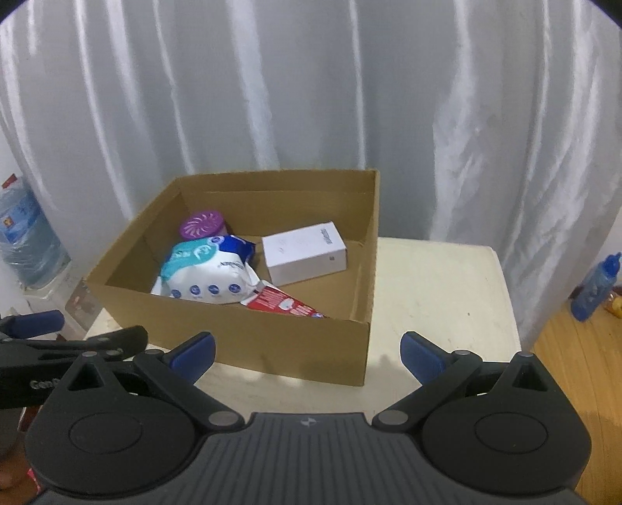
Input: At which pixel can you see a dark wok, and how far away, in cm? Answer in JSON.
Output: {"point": null, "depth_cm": null}
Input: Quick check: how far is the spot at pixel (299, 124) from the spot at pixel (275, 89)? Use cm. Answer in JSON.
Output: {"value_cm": 7.1}
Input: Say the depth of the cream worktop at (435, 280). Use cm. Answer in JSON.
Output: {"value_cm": 33.6}
